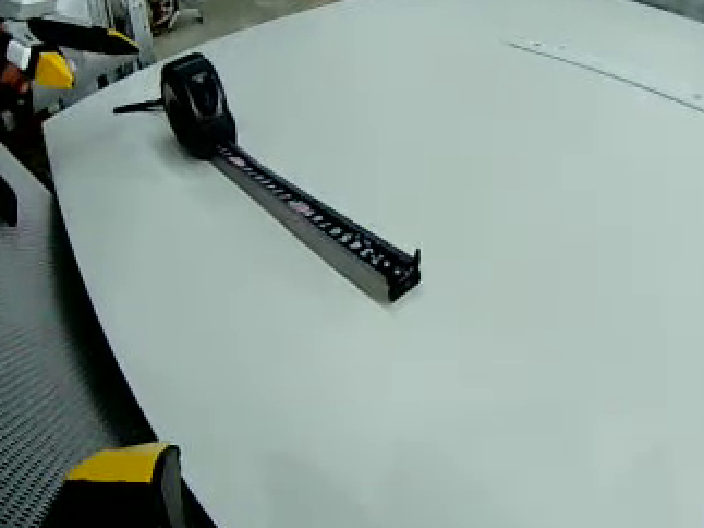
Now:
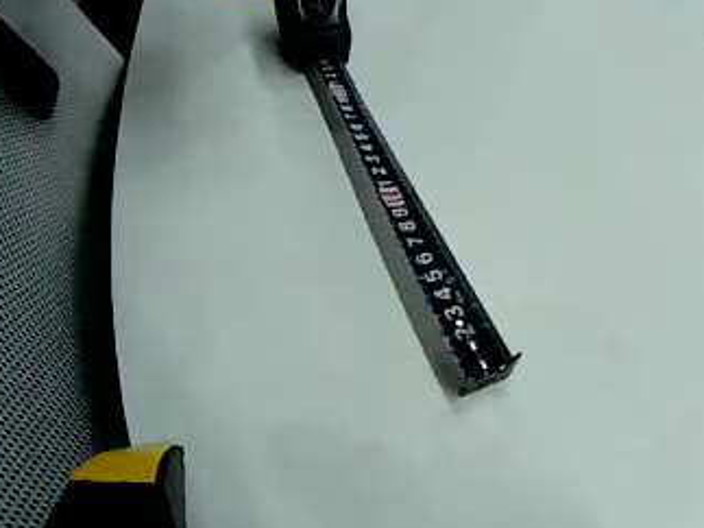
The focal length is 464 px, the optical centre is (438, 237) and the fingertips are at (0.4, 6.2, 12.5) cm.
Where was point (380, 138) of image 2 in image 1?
[278, 178]
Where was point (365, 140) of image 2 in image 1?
[268, 183]
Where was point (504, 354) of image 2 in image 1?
[409, 261]
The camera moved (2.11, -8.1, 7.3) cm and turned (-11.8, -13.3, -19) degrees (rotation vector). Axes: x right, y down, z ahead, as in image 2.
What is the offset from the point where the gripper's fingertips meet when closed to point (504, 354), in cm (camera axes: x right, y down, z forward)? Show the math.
Match in image 1: (409, 261)
Lens distortion: small
With the camera's turn undone = (409, 261) rotated by (11.8, 13.3, 19) degrees = (526, 173)
Disparity in y = 173 − 354 = -181 px
Pixels from centre = 173 − 237 = -64 px
Depth = (focal length × move down − pixels from centre × move ahead) / disparity = (464 × (-8.1) − (-64) × 7.3) / (-181) = (-3758.4 − (-467.2)) / (-181) = -3291.2 / (-181) = 18.2 cm
Right of the camera ≈ 2.7 cm
Down from the camera ≈ 4.7 cm
From the fingertips = (right, down, depth) − fingertips = (2.7, 4.7, 18.2) − (0.4, 6.2, 12.5) = (2.3, -1.5, 5.7) cm
If I closed now, would that point be between the fingertips? no
